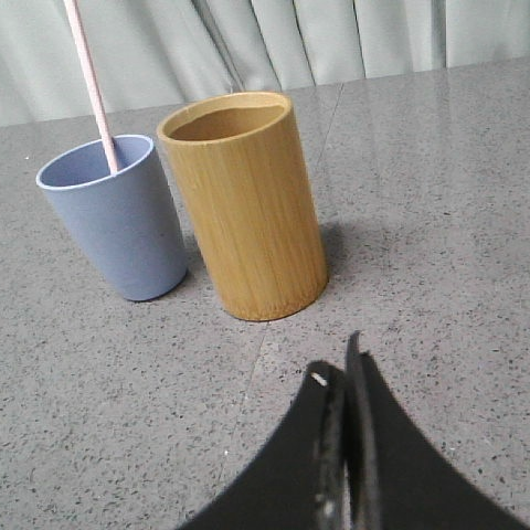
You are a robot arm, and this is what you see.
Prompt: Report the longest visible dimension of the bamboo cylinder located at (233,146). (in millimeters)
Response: 150 mm.

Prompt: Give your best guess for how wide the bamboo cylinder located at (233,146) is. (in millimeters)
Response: About 76 mm.

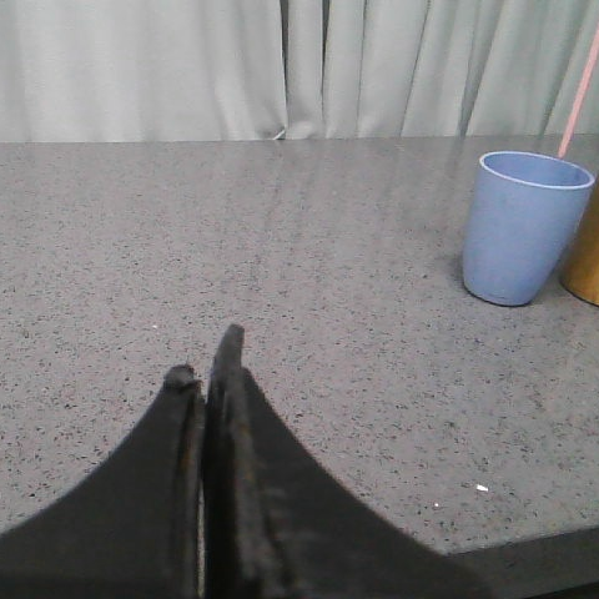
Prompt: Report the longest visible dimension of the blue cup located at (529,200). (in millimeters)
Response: 120 mm.

